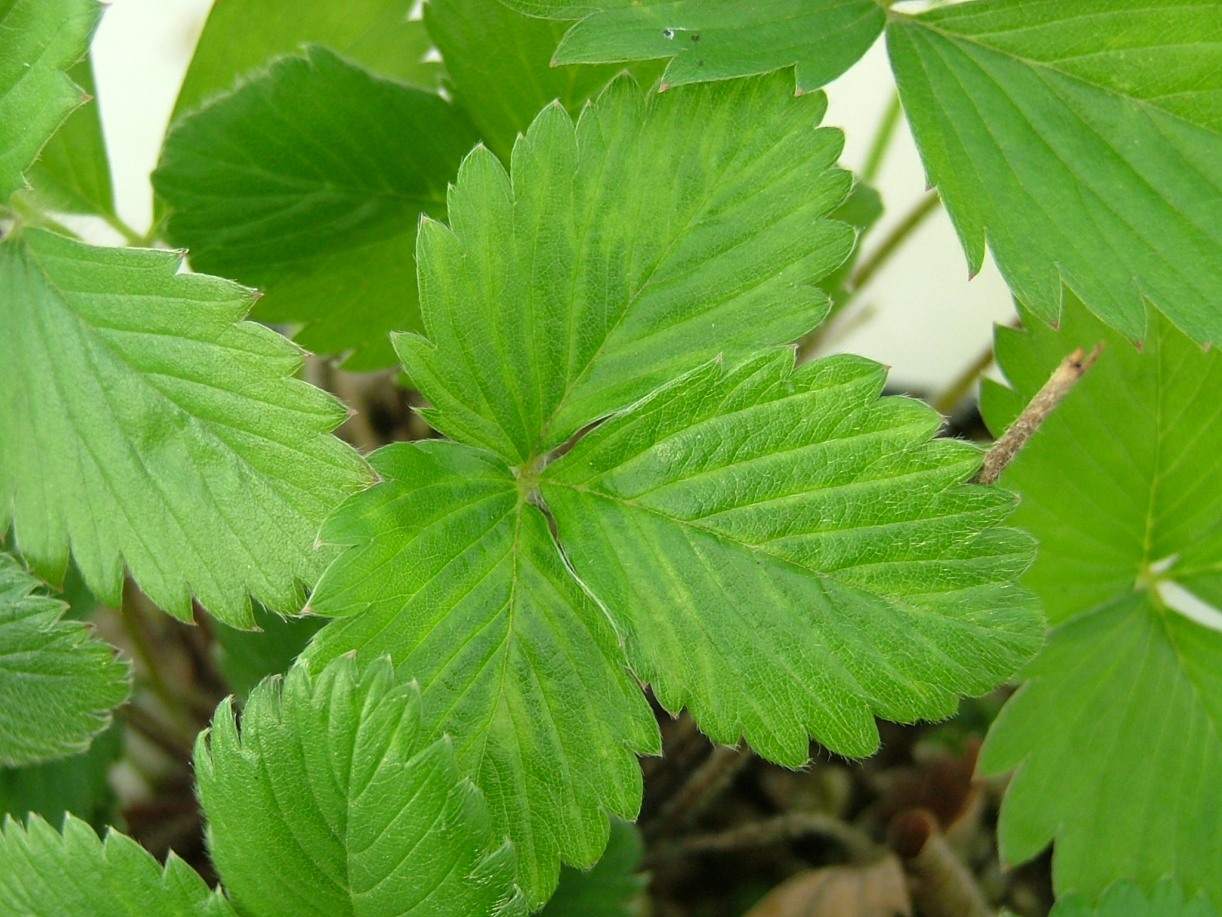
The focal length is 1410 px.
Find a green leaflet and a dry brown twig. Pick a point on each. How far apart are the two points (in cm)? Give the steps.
Green leaflet: pixel (796, 554), depth: about 12.0 cm
Dry brown twig: pixel (1035, 414), depth: about 12.5 cm
Difference across the image: about 2.5 cm
Depth difference = 12.5 - 12.0 = 0.5 cm
Distance = sqrt(difference across the image^2 + depth difference^2) = sqrt(2.5^2 + 0.5^2) = 2.5 cm
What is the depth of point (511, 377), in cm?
12.5
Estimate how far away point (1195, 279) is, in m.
0.125
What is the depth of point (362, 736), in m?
0.110
